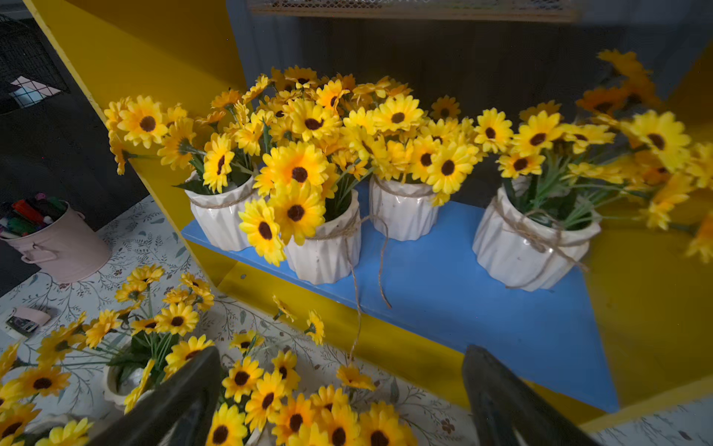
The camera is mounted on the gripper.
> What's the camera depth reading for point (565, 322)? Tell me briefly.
Point (565, 322) is at a depth of 9.8 in.
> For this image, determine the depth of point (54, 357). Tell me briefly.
From the lens, point (54, 357) is about 10.0 in away.
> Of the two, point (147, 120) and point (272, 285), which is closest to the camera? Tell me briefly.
Of point (147, 120) and point (272, 285), the one in front from the camera's view is point (147, 120).
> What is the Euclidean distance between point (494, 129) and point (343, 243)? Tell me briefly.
Measured in 3D, the distance from point (494, 129) to point (343, 243) is 6.8 in.
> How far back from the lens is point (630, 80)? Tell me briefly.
The distance from the camera to point (630, 80) is 8.0 in.
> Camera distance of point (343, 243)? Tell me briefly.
From the viewpoint of this photo, point (343, 243) is 9.9 in away.
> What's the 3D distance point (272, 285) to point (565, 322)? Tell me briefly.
Point (272, 285) and point (565, 322) are 15.8 in apart.
